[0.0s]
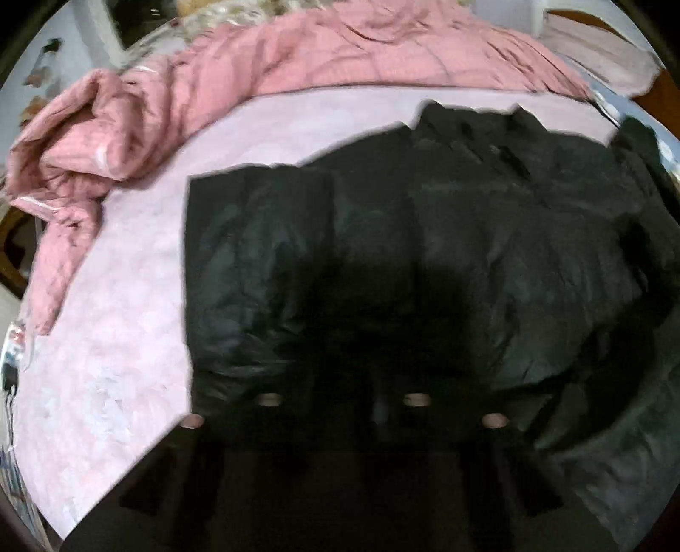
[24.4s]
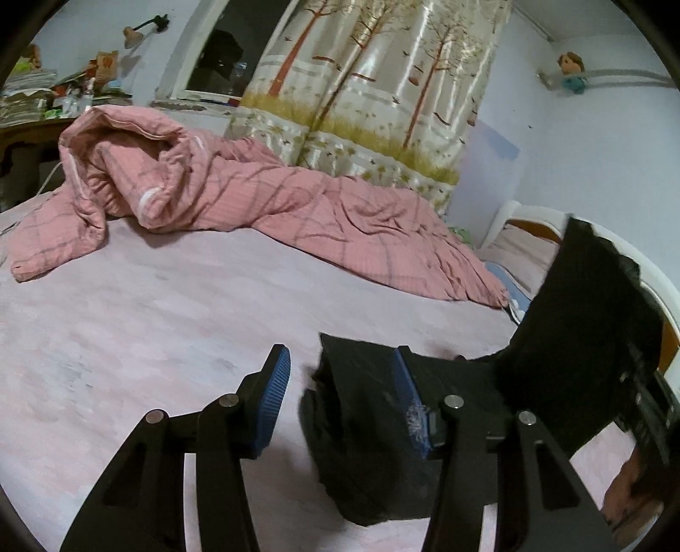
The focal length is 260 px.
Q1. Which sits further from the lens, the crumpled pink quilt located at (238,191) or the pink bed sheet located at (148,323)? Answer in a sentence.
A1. The crumpled pink quilt is the farther one.

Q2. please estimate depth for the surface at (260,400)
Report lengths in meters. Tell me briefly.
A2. Close to 0.077 m.

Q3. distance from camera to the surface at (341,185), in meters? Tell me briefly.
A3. Roughly 0.772 m.

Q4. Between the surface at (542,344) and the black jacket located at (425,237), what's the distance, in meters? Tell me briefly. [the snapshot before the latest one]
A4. Around 0.087 m.

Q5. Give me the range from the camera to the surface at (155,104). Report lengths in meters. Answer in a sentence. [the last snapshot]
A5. The surface at (155,104) sits about 0.925 m away.

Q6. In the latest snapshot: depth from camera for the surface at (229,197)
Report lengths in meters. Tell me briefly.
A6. Estimated at 0.534 m.

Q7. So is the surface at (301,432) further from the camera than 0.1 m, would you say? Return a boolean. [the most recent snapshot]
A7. true

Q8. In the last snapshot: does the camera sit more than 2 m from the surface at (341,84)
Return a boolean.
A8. false

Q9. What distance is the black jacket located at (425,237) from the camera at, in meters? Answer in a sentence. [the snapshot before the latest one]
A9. I'd say 0.137 m.

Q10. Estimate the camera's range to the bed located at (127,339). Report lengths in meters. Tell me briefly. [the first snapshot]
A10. 0.166 m or so.

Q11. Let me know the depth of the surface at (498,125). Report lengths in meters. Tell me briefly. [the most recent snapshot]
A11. 1.160 m, roughly.

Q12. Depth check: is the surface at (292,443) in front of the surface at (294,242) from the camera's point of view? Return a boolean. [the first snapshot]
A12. true

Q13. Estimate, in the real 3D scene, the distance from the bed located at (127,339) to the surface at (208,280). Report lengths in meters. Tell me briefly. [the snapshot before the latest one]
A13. ~0.134 m

